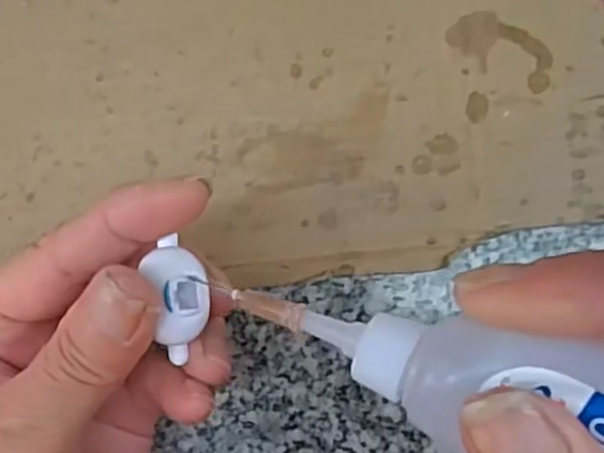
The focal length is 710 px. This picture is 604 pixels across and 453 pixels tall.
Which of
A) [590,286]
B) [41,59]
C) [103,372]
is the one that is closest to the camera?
[590,286]

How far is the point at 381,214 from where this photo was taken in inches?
10.16

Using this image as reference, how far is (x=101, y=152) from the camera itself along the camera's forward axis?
0.250 meters

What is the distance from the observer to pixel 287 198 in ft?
0.840

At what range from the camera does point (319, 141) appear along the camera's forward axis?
260mm

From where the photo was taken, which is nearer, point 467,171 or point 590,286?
point 590,286

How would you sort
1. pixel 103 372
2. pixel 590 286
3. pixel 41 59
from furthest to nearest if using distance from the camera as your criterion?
pixel 41 59
pixel 103 372
pixel 590 286

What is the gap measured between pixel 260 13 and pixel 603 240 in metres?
0.144

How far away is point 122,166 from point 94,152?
0.011m

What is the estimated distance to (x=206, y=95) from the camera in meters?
0.256

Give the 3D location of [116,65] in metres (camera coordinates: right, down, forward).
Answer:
(-0.067, -0.058, 0.254)

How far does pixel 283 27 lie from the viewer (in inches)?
10.33

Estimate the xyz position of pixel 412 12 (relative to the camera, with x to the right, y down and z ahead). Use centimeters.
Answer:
(3.7, -7.4, 26.8)

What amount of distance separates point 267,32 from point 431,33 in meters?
0.057

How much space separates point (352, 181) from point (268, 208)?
3.1cm

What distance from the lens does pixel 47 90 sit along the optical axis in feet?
0.821

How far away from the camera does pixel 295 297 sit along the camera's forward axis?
0.255 metres

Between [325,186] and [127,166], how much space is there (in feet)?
0.232

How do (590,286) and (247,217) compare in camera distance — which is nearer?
(590,286)

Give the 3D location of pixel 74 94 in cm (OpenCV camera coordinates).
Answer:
(-8.2, -4.8, 25.1)

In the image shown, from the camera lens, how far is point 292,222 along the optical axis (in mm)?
255

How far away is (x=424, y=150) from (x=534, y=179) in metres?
0.039
